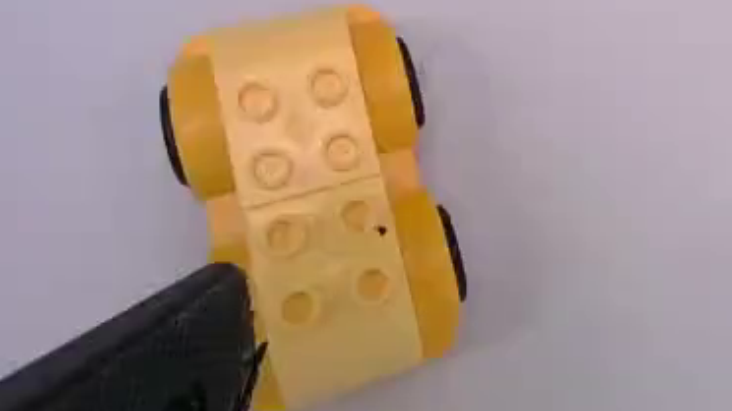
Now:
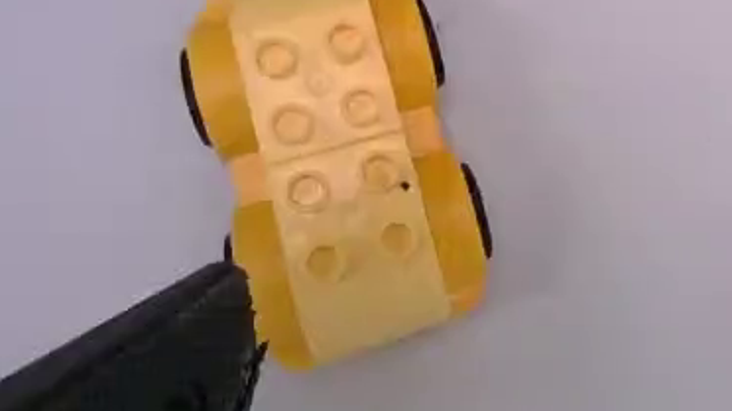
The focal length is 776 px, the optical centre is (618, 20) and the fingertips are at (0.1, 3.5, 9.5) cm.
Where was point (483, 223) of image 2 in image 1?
[458, 266]
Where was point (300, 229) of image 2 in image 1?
[275, 274]
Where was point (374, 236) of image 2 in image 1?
[350, 283]
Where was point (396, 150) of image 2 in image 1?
[374, 194]
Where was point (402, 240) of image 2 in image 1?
[377, 287]
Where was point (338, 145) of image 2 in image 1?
[316, 189]
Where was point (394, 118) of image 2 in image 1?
[373, 163]
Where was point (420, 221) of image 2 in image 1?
[395, 266]
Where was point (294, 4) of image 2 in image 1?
[276, 47]
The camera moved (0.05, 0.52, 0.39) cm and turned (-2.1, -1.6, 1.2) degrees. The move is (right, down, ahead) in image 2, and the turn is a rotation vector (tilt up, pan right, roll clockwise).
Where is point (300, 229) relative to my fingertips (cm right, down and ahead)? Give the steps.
In image 1: (275, 274)
Lens distortion: small, but the point shifts too little to triangulate reliably
Depth ≈ 17.1 cm
Right of the camera = (x - centre x) · depth / focal length = (300 - 618) · 17.1 / 776 = -7.0 cm
Down from the camera = (y - centre y) · depth / focal length = (229 - 20) · 17.1 / 776 = 4.6 cm
From the fingertips = (right, down, depth) - fingertips = (-7.0, 4.6, 17.1) - (0.1, 3.5, 9.5) = (-7.1, 1.1, 7.6) cm
Between the fingers? no
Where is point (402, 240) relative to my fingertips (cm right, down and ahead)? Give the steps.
In image 1: (377, 287)
Lens distortion: small
Corrected for the turn = (377, 287) rotated by (2.1, 1.6, -1.2) degrees = (408, 258)
Shift in y = 258 - 240 = 18 px
Pixels from centre = 258 - 20 = 238 px
Depth = (focal length · move down - pixels from centre · move ahead) / shift = (776 · 0.52 - 238 · 0.39) / 18 = (403.52 - 92.82) / 18 = 310.7 / 18 = 17.3 cm
Right of the camera = (x - centre x) · depth / focal length = (402 - 618) · 17.3 / 776 = -4.8 cm
Down from the camera = (y - centre y) · depth / focal length = (240 - 20) · 17.3 / 776 = 4.9 cm
From the fingertips = (right, down, depth) - fingertips = (-4.8, 4.9, 17.3) - (0.1, 3.5, 9.5) = (-4.9, 1.4, 7.8) cm
Between the fingers? no
